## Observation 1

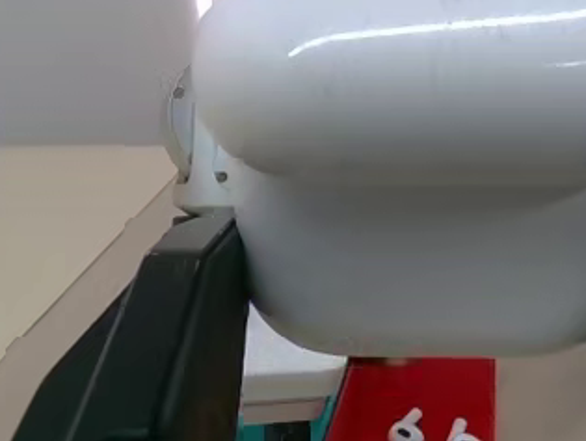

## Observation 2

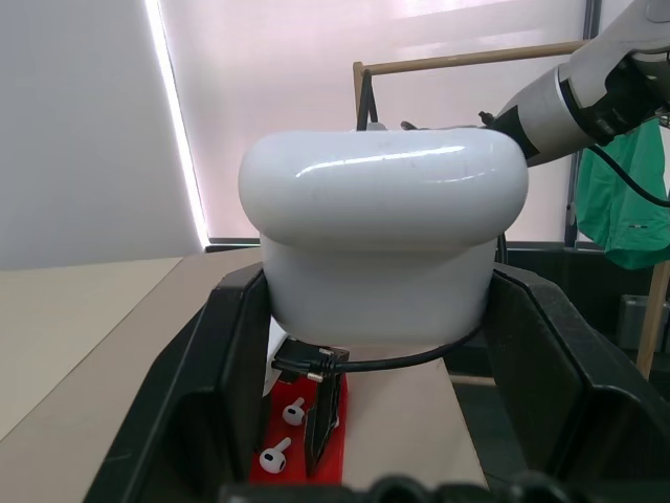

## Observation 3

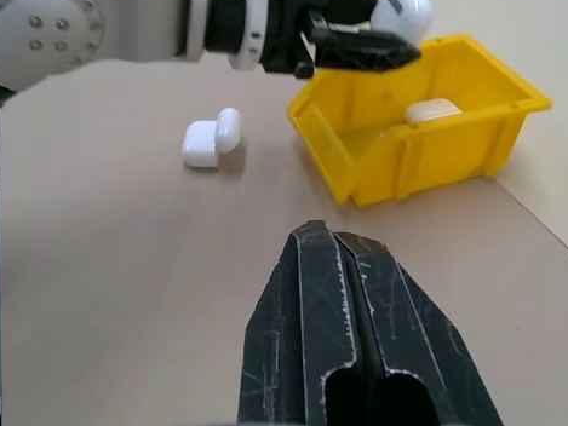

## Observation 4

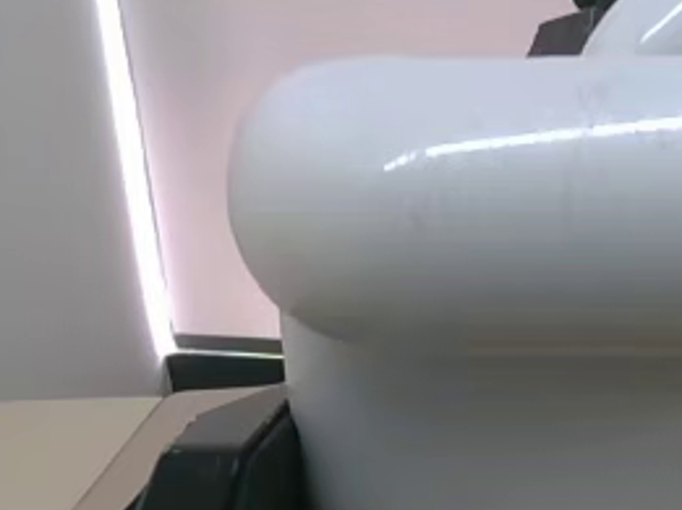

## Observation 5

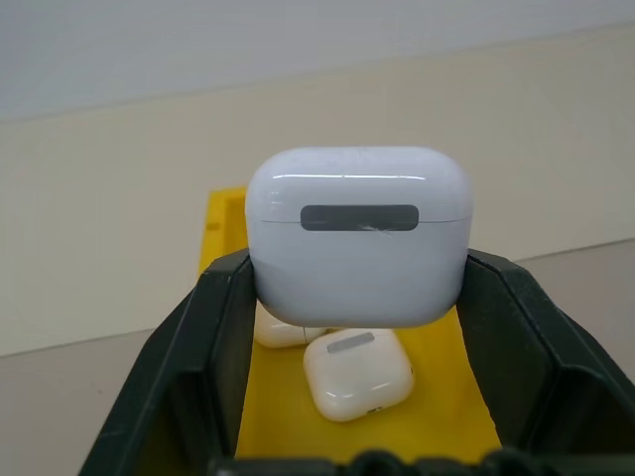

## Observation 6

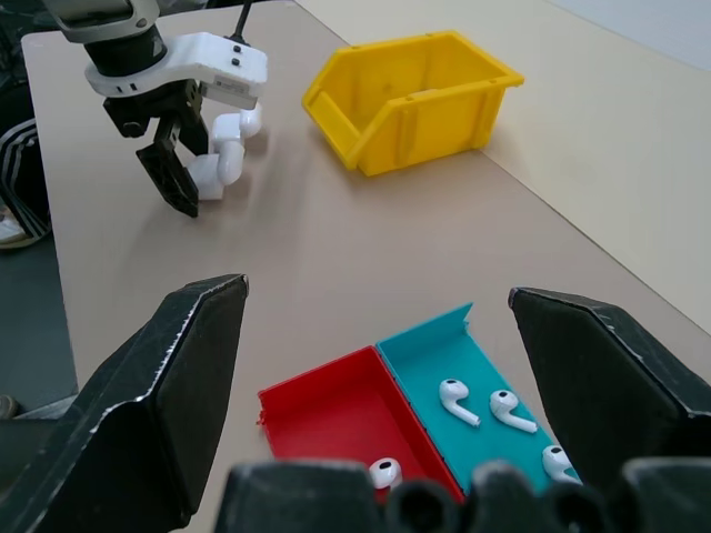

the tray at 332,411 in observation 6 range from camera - 250 millimeters
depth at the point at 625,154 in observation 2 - 731 millimeters
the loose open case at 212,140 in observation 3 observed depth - 407 millimeters
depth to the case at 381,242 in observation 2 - 77 millimeters
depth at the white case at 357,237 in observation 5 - 83 millimeters
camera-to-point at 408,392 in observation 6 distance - 262 millimeters
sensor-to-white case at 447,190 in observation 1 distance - 83 millimeters
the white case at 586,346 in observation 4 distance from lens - 77 millimeters
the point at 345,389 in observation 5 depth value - 178 millimeters
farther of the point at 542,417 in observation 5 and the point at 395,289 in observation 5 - the point at 395,289 in observation 5
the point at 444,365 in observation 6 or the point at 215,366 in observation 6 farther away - the point at 444,365 in observation 6
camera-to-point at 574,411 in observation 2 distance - 61 millimeters
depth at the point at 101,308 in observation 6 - 302 millimeters
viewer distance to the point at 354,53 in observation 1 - 73 millimeters
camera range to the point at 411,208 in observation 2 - 72 millimeters
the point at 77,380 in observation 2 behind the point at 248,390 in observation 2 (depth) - 316 millimeters
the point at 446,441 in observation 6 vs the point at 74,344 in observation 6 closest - the point at 446,441 in observation 6
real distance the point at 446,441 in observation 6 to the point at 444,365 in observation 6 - 47 millimeters
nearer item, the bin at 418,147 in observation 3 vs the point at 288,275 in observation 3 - the point at 288,275 in observation 3
